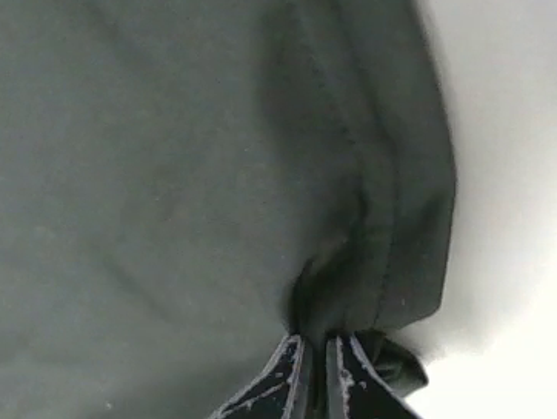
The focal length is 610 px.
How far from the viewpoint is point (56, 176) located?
16.3 cm

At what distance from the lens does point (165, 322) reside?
175mm

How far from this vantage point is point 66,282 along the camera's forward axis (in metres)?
0.18

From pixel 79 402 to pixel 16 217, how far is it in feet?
0.25

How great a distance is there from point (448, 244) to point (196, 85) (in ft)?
0.21

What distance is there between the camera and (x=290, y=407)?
9.1cm

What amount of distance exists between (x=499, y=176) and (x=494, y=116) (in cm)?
1.2

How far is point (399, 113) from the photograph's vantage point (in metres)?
0.12

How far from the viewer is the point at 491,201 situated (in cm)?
11.7

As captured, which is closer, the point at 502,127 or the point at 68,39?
the point at 502,127

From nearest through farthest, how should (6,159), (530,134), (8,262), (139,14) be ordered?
1. (530,134)
2. (139,14)
3. (6,159)
4. (8,262)

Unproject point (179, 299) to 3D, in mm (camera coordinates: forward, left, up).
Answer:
(168, 27, -25)

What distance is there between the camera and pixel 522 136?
10.8 cm

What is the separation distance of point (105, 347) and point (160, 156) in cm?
7.8

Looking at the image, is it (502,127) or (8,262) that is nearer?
(502,127)

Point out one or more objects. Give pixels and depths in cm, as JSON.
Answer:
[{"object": "black t-shirt", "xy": [106, 142], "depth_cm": 15.1}]

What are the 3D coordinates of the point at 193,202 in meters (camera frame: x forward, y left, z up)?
(0.148, 0.020, 0.001)

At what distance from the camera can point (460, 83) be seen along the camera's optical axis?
10.8cm
